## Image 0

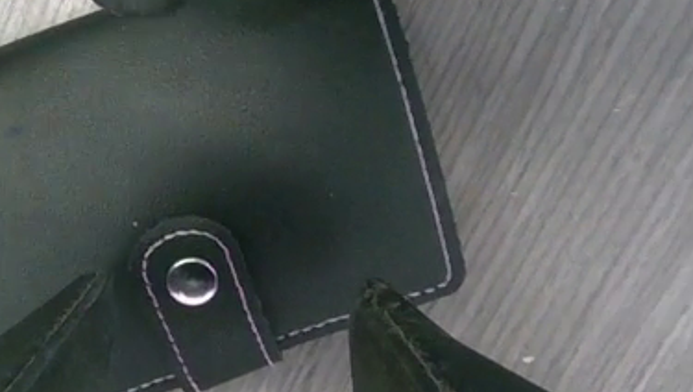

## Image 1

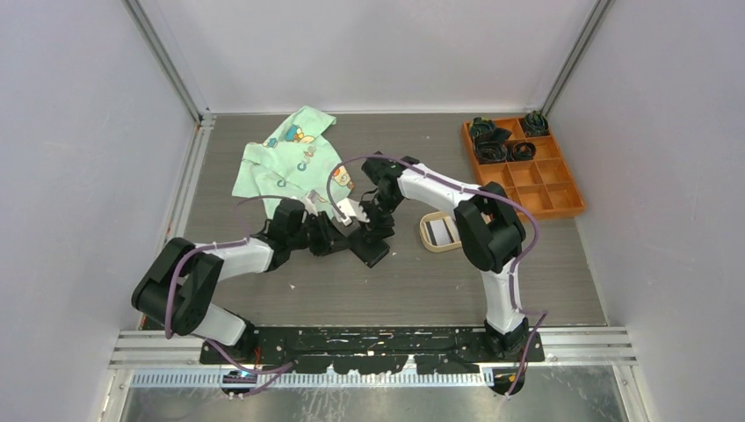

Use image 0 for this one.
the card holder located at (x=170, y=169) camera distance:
15 centimetres.
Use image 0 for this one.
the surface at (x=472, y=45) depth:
17 centimetres.
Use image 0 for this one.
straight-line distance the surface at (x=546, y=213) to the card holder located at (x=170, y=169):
8 centimetres.
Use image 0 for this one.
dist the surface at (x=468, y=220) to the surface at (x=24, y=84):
10 centimetres.
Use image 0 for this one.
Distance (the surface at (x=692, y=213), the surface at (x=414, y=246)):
7 centimetres.
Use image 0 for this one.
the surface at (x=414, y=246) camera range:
16 centimetres.
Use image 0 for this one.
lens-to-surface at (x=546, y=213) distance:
18 centimetres.
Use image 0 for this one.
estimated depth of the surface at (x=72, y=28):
15 centimetres.
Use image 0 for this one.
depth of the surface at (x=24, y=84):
15 centimetres.
